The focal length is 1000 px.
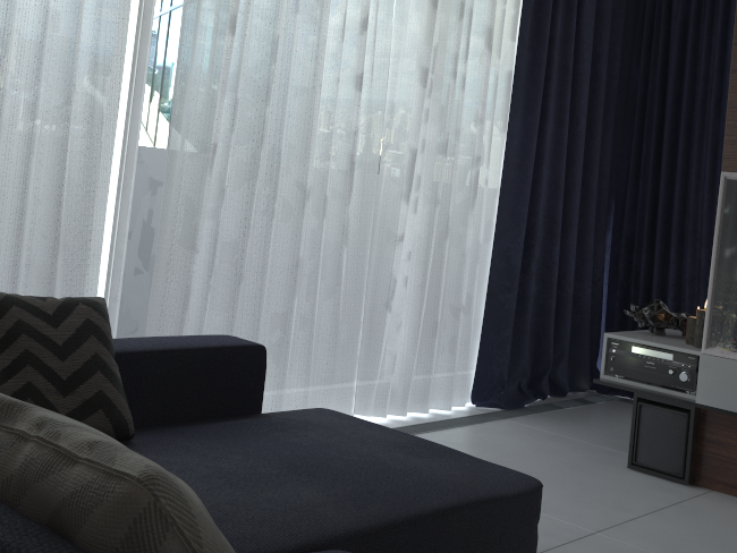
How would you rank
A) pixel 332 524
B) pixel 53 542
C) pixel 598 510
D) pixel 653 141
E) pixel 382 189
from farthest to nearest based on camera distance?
pixel 653 141, pixel 382 189, pixel 598 510, pixel 332 524, pixel 53 542

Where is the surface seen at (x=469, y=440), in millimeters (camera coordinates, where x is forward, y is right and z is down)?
(4315, 419, 669)

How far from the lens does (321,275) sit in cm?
409

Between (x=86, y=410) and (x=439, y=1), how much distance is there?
271 cm

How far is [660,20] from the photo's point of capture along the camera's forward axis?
5.57 meters

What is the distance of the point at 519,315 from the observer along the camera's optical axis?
520cm

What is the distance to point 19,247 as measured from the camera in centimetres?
306

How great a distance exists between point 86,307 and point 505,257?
9.37 feet

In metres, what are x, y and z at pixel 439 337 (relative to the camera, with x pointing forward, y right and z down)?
(4.75, 0.33, 0.27)

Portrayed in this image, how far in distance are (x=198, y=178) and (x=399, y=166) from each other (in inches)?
44.1

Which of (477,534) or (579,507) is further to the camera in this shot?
(579,507)

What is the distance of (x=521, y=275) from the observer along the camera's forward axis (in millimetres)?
5184

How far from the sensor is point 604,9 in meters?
5.40

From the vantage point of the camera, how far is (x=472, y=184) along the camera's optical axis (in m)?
4.69

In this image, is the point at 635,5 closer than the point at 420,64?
No

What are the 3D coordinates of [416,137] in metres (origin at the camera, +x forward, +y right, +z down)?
(4.29, 0.21, -0.60)

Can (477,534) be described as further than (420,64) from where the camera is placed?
No

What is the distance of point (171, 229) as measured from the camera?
348cm

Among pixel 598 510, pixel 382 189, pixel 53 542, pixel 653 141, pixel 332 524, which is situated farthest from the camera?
pixel 653 141

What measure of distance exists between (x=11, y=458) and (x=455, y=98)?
12.0 feet

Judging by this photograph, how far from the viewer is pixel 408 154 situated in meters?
4.30

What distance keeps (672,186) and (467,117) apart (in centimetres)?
154

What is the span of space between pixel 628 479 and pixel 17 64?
269 centimetres
